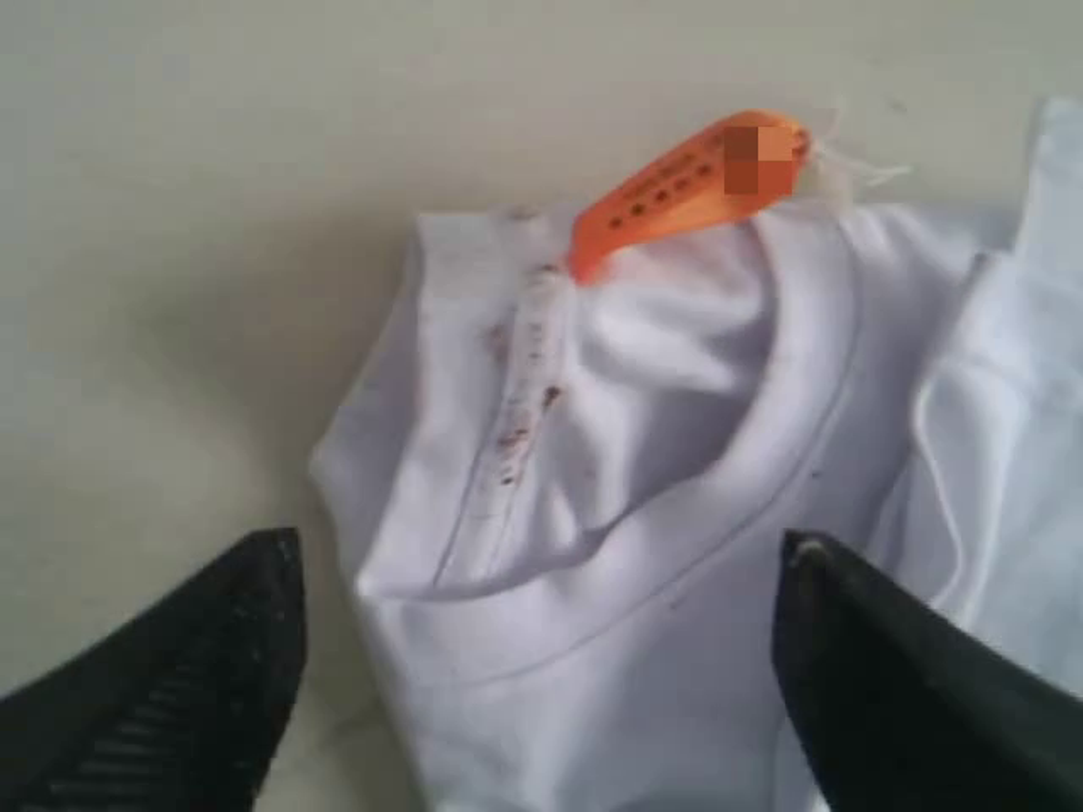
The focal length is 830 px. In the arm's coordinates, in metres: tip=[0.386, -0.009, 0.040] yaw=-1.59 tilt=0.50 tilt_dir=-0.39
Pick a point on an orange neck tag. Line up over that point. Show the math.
Orange neck tag: at (694, 188)
Going straight down, the gripper lands at: (498, 551)
Offset right in the image ≈ 0.031 m
Offset up in the image ≈ 0.068 m
Image right, in the arm's axes = (cos(yaw), sin(yaw)) = (cos(-1.59), sin(-1.59)) = (-0.019, -1.000)
Image up, in the arm's axes = (-sin(yaw), cos(yaw)) = (1.000, -0.019)
Move = offset right × image right + offset up × image up = 0.031 × (-0.019, -1.000) + 0.068 × (1.000, -0.019) = (0.067, -0.032) m
Target = tip + move = (0.386, -0.009) + (0.067, -0.032) = (0.453, -0.041) m
Distance to move = √(0.067² + (-0.032)²) = 0.074 m
Lined up to begin with (within 0.02 m)? 0.074 ≥ 0.02, so no
